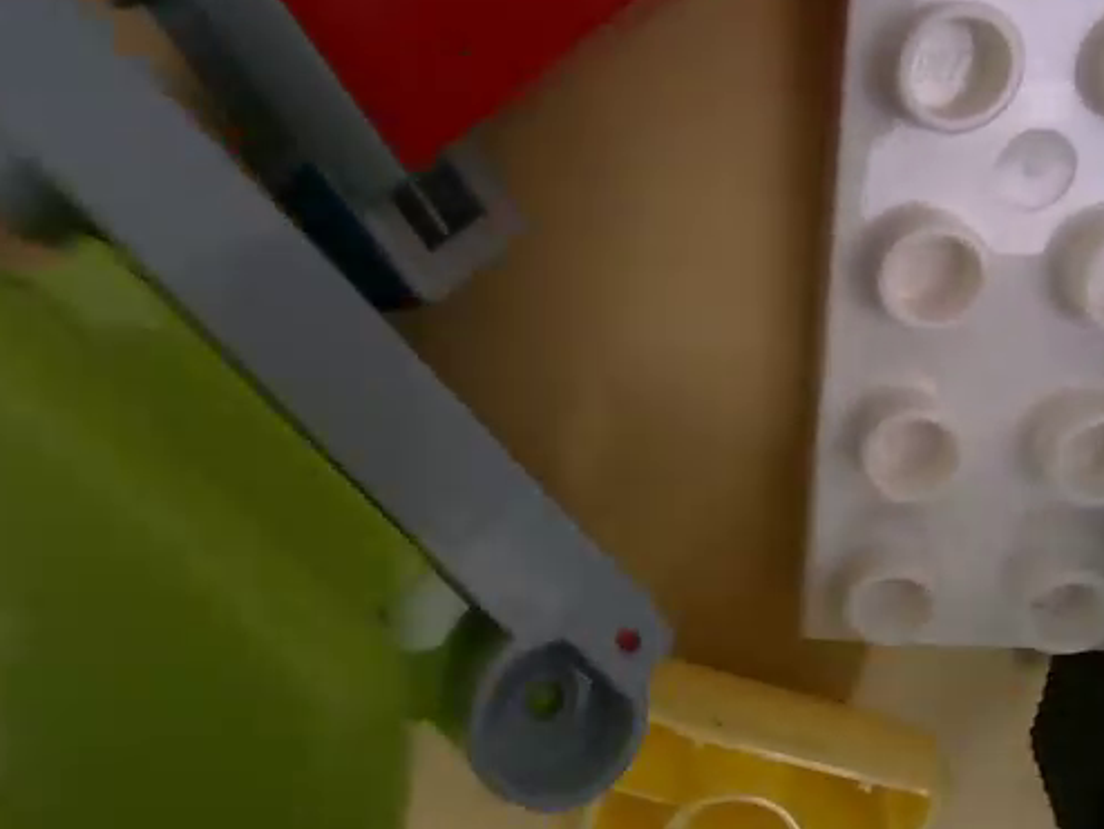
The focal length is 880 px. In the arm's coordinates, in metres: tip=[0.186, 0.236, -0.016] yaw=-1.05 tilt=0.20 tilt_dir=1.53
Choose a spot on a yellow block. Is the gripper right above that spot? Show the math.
Yellow block: at (758, 792)
Going straight down, the gripper lands at: (638, 702)
Error right in the image ≈ 0.014 m
Error up in the image ≈ -0.006 m
Image right, in the arm's axes = (cos(yaw), sin(yaw)) = (cos(-1.05), sin(-1.05)) = (0.498, -0.867)
Image up, in the arm's axes = (-sin(yaw), cos(yaw)) = (0.867, 0.498)
Move = error right × image right + error up × image up = 0.014 × (0.498, -0.867) + (-0.006) × (0.867, 0.498) = (0.002, -0.015) m
Target = tip + move = (0.186, 0.236) + (0.002, -0.015) = (0.188, 0.221) m
Length of the move = √(0.002² + (-0.015)²) = 0.015 m
Lined up (within 0.02 m)? 0.015 < 0.02, so yes
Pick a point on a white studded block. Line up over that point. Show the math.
White studded block: at (1017, 267)
Going straight down, the gripper lands at: (638, 702)
Error right in the image ≈ 0.034 m
Error up in the image ≈ 0.049 m
Image right, in the arm's axes = (cos(yaw), sin(yaw)) = (cos(-1.05), sin(-1.05)) = (0.498, -0.867)
Image up, in the arm's axes = (-sin(yaw), cos(yaw)) = (0.867, 0.498)
Move = error right × image right + error up × image up = 0.034 × (0.498, -0.867) + 0.049 × (0.867, 0.498) = (0.059, -0.005) m
Target = tip + move = (0.186, 0.236) + (0.059, -0.005) = (0.245, 0.231) m
Length of the move = √(0.059² + (-0.005)²) = 0.059 m
Lined up to begin with (within 0.02 m)? 0.059 ≥ 0.02, so no
